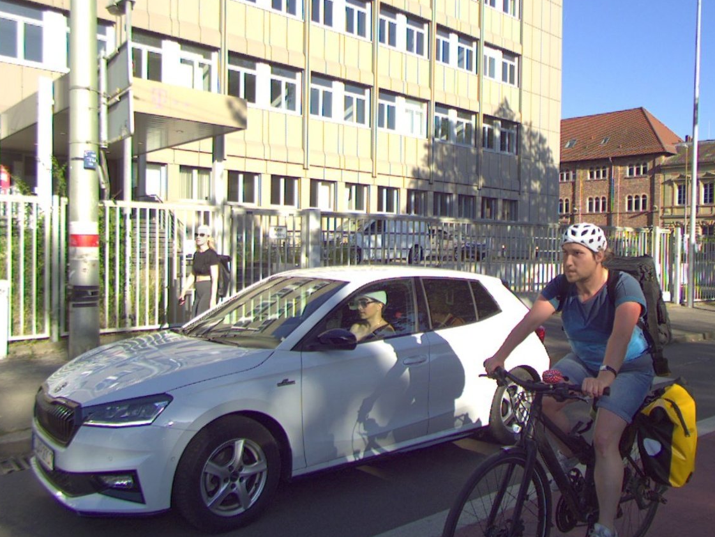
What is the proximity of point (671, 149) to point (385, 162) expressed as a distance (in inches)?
1732

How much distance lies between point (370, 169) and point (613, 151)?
4419cm

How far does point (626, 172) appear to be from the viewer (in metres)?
67.4

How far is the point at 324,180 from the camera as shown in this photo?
33636mm

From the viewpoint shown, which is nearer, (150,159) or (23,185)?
(23,185)

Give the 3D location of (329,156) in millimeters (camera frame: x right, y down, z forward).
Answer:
(-1436, -5579, 32857)

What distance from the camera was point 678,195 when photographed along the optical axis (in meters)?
63.4

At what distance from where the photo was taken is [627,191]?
6737cm

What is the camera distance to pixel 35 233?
8.99 m

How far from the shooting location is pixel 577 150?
7166 cm

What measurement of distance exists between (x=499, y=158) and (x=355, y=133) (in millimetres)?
12922

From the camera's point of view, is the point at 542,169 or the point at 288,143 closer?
the point at 288,143

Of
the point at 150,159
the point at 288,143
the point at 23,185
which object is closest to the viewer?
the point at 23,185

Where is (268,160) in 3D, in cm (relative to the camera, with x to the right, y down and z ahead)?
(-424, -500, 3051)

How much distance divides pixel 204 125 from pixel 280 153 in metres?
12.4

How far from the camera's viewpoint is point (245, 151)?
29.6 metres

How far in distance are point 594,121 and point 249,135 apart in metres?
58.0

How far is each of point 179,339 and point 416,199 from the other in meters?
42.0

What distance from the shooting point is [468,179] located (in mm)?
40362

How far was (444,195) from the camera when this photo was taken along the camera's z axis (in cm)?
4340

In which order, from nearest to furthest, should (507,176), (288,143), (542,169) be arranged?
1. (288,143)
2. (507,176)
3. (542,169)

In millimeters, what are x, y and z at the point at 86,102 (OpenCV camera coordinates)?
(-6727, -3969, 15879)
